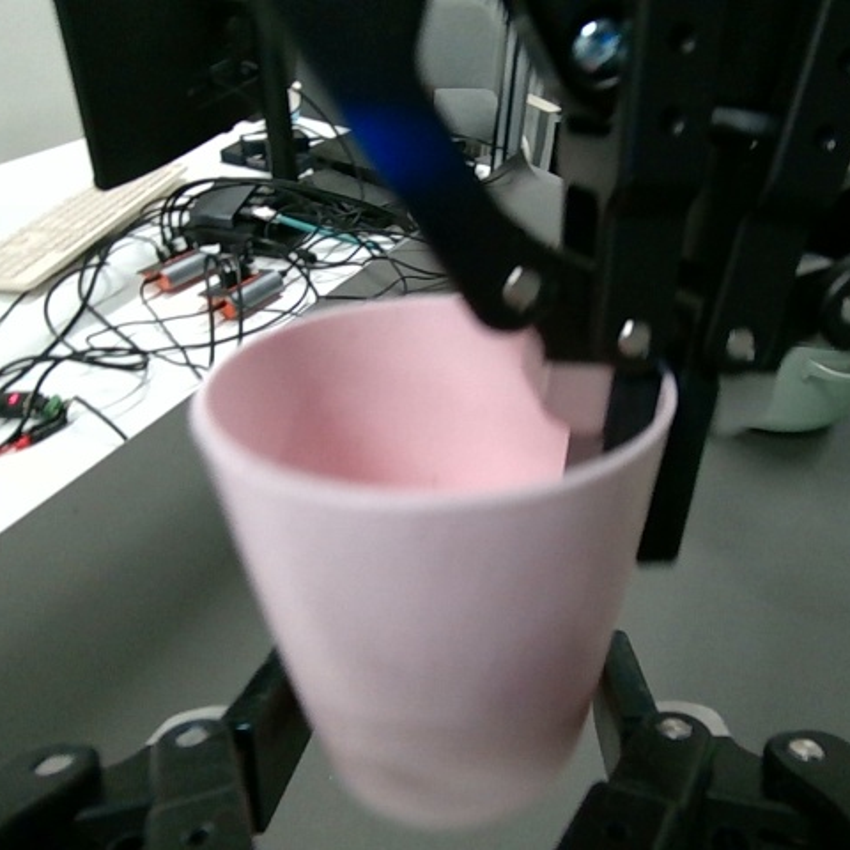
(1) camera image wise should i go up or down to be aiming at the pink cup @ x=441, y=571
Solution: up
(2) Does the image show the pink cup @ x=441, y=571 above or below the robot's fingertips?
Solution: above
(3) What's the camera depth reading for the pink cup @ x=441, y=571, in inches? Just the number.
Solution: 3.3
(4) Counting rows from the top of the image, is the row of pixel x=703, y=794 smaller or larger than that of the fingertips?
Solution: larger
